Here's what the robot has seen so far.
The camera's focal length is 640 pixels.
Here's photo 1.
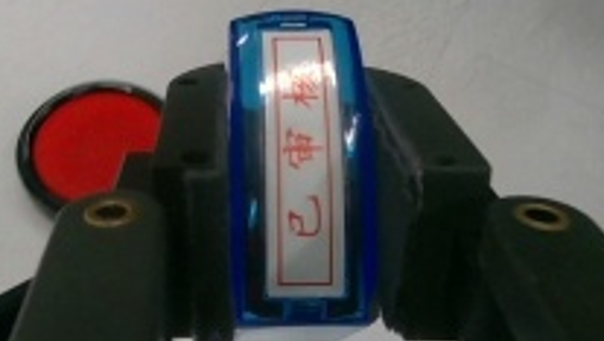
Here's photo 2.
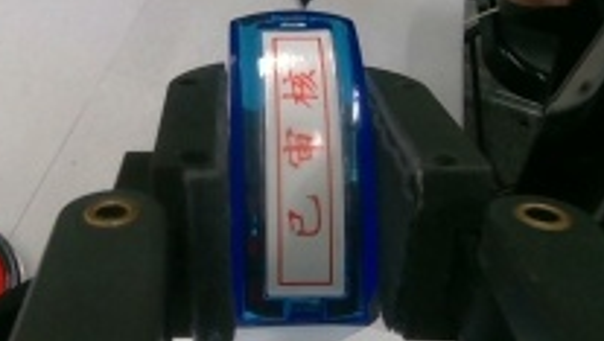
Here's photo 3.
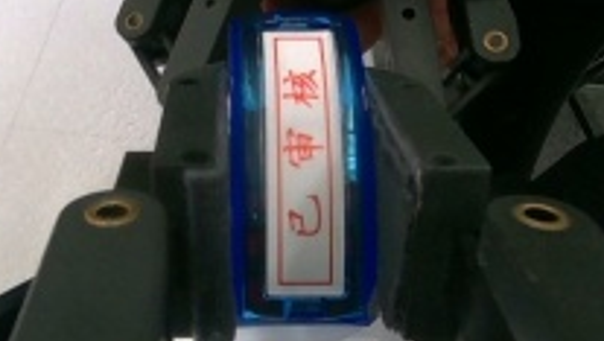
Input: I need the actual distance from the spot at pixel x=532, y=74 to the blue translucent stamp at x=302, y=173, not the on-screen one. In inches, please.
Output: 14 inches
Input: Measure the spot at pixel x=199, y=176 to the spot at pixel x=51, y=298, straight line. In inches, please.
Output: 1 inch
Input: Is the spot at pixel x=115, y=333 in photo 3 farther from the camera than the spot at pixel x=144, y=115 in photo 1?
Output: No
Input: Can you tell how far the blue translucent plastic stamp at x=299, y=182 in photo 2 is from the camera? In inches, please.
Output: 4 inches
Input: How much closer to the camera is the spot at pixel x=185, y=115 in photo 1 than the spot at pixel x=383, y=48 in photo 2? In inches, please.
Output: 12 inches
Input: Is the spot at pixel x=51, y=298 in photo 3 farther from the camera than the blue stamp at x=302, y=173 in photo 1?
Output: No
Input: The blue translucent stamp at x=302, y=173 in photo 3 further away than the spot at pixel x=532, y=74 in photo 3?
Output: No
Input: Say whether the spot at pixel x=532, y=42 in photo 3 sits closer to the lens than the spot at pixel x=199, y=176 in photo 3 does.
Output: No
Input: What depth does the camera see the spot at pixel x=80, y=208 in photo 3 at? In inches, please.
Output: 3 inches
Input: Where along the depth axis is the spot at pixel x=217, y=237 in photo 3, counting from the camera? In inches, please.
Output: 3 inches
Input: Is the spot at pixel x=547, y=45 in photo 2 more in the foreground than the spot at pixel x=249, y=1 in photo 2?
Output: No
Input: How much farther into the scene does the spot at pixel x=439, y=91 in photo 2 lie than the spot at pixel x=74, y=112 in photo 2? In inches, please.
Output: 3 inches
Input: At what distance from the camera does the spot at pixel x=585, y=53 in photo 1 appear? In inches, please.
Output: 14 inches
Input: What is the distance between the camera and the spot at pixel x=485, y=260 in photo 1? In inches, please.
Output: 3 inches
